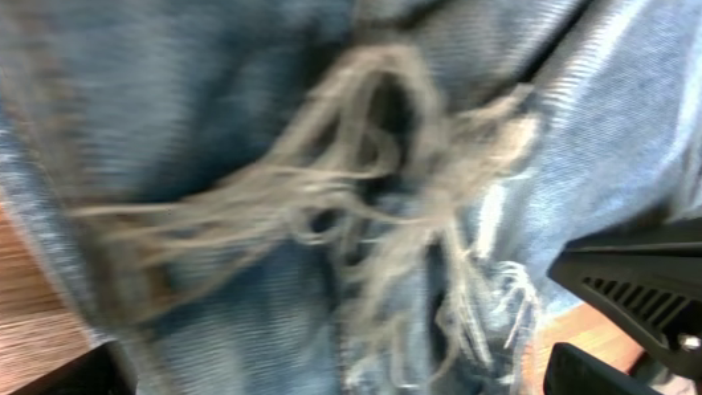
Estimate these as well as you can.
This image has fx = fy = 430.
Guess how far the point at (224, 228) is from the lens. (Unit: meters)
approx. 0.103 meters

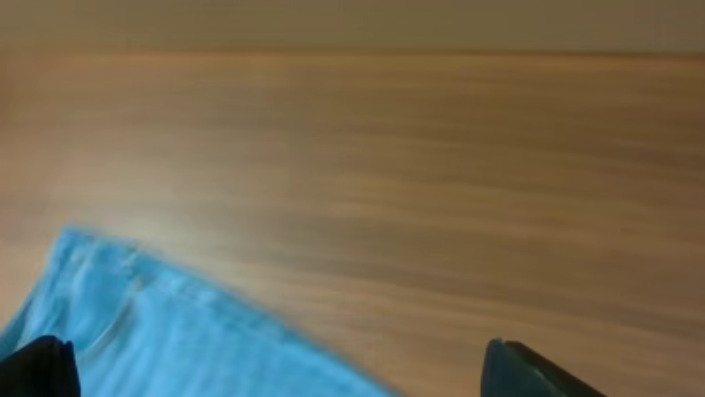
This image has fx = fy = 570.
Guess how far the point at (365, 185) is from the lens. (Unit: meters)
approx. 0.505 meters

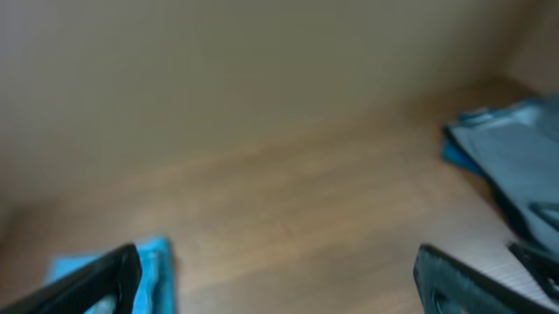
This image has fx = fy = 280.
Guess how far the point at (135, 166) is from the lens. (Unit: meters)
approx. 0.771 meters

